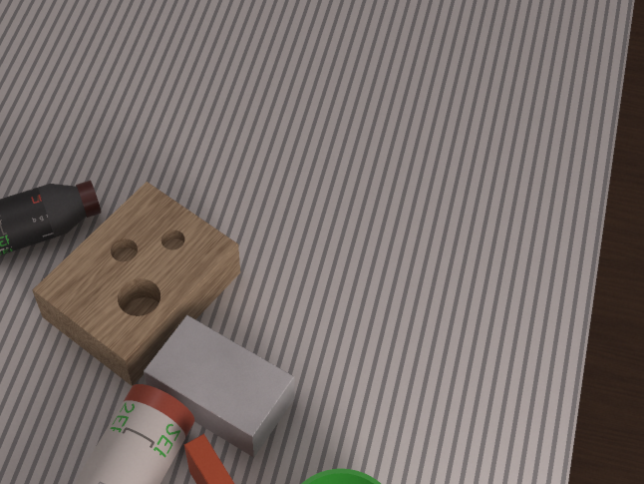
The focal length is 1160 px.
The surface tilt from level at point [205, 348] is 0 degrees.
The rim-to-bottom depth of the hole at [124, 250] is 1.4 centimetres.
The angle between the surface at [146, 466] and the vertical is 47 degrees.
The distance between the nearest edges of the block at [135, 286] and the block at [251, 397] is 0.9 centimetres.
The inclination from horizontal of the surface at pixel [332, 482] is 87 degrees.
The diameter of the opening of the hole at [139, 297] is 3.4 centimetres.
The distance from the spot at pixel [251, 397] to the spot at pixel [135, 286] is 14.0 centimetres.
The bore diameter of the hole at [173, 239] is 1.9 centimetres.
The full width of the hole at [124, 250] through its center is 2.2 centimetres.
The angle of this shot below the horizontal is 57 degrees.
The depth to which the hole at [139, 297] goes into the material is 3.0 centimetres.
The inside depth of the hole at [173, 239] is 1.3 centimetres.
